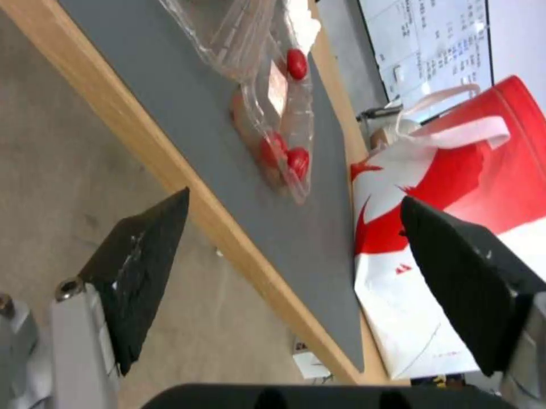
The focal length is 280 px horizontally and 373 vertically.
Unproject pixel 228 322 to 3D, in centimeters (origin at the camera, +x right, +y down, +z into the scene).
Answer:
(-19.1, 38.7, 122.2)

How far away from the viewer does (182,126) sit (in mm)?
180

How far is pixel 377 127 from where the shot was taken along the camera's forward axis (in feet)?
7.438

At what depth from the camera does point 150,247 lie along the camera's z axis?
3.63 inches

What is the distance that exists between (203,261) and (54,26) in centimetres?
107.2

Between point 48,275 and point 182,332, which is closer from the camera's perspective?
point 48,275

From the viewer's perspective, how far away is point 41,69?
30.82 inches

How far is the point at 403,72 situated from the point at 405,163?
9.930 feet

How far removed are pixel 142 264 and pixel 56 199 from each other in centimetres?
83.3

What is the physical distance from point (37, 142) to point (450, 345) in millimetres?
980

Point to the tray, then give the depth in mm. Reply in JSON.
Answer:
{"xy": [284, 114], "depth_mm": 306}

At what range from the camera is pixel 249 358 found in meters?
1.291

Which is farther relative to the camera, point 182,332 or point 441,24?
point 441,24

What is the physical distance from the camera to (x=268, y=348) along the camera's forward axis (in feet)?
4.759

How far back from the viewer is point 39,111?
2.416ft

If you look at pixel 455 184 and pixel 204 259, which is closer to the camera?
pixel 455 184

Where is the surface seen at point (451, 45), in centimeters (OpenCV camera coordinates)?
(180.6, -121.3, 275.6)

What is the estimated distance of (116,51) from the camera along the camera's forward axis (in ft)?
0.491
